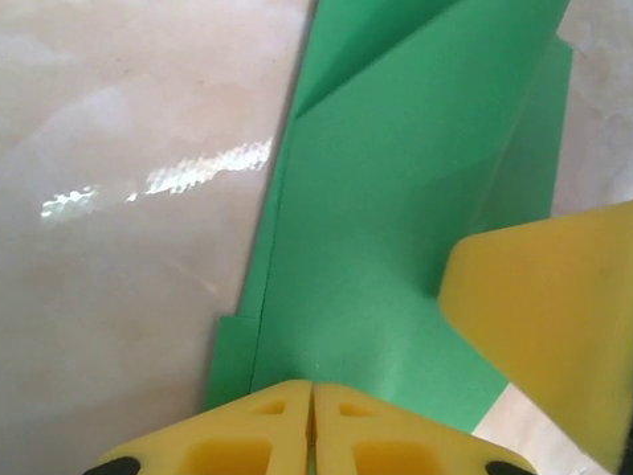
Query: What's the depth to the paper seen at (412, 185)? Reply in plain English.
Result: Maybe 11.6 centimetres.
Query: Does the camera see the surface at (468, 259) from a shorter distance than the surface at (72, 388)? Return a boolean.
Result: False
Query: From the camera, how far is the surface at (125, 246)? Reply in plain English.
Result: Around 8.1 centimetres.
Query: does the surface at (41, 453) sit further than 20 centimetres away from the lens
Return a boolean.
Result: False
Query: What depth does the camera see the surface at (8, 408) at? Reply in plain English.
Result: Roughly 7.3 centimetres.
Query: How far does the camera sit from the surface at (122, 261)? Reply in plain English.
Result: About 8.1 centimetres from the camera.
Query: If I'm looking through this camera, how far away is the surface at (211, 360)? Reply in plain English.
Result: That's 9.1 centimetres.
Query: Taking depth into account, what's the distance between the paper seen at (412, 185) and the surface at (72, 388)? Reply in plain English.
Result: It comes to 7.7 centimetres.
